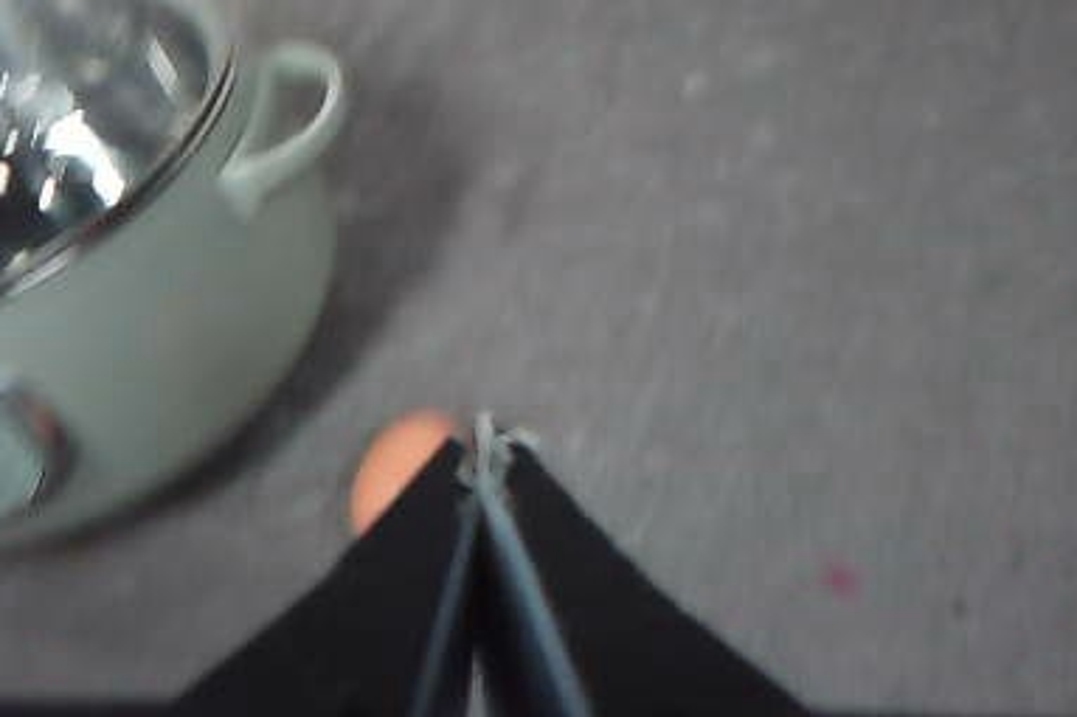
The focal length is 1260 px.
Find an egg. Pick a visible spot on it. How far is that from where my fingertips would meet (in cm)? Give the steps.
Where the fingertips would meet: pixel (493, 465), depth ≈ 13.4 cm
Egg: pixel (406, 434), depth ≈ 44.6 cm
Ahead = object depth - fingertip depth = 44.6 - 13.4 = 31.2 cm
Right of the fingertips ≈ -3.1 cm
Down from the fingertips ≈ 4.9 cm
Distance = sqrt(ahead^2 + right^2 + down^2) = sqrt(31.2^2 + (-3.1)^2 + 4.9^2) = 31.7 cm
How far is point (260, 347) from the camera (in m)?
0.468
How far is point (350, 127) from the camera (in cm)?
62.4
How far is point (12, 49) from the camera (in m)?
0.520
